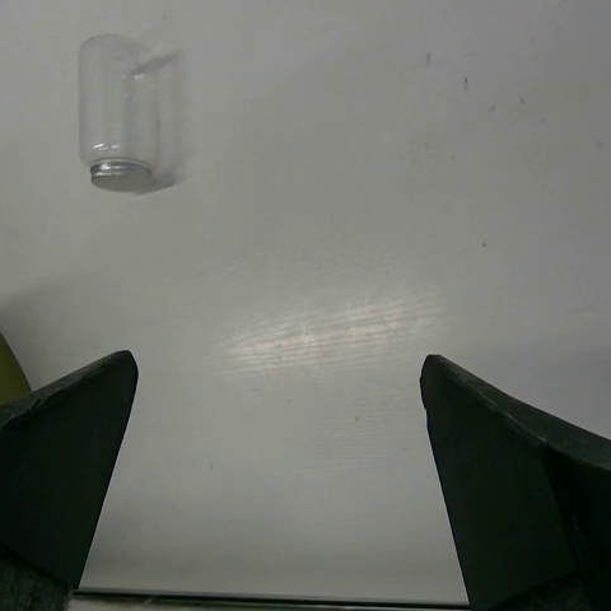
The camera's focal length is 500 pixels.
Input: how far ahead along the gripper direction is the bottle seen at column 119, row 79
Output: Roughly 37.6 centimeters.
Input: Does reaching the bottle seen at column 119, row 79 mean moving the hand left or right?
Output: Left.
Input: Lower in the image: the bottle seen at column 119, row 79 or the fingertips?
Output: The fingertips.
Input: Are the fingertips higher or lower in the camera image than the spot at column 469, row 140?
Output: Lower.
